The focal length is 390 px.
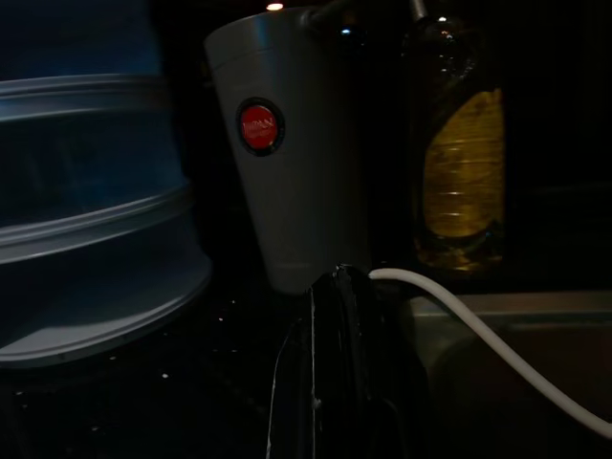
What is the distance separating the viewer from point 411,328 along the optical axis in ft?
1.106

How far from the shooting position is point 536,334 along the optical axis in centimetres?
32.0

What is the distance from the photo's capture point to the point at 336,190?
34.0 centimetres

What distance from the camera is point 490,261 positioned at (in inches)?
14.50

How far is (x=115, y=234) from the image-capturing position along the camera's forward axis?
309 mm

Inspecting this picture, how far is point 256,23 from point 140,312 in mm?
266

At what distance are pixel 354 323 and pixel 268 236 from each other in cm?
28.8

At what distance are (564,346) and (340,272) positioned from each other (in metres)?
0.308

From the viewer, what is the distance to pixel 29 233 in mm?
287

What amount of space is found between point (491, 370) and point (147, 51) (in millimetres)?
449

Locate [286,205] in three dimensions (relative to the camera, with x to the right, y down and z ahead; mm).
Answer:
(-20, -12, 339)

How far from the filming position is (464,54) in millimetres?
324

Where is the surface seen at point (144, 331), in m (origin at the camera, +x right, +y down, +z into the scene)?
(-0.145, 0.099, 0.339)

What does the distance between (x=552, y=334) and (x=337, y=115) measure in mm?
253

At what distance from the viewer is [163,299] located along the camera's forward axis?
36.7cm

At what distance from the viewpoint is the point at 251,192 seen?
0.355 metres

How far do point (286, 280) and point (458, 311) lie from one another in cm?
15.4

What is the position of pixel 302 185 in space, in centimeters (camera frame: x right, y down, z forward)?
(-0.6, -2.9, 33.1)

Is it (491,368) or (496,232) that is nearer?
(491,368)

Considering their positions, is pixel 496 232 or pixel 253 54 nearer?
pixel 253 54

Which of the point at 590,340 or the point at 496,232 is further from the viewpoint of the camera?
the point at 496,232
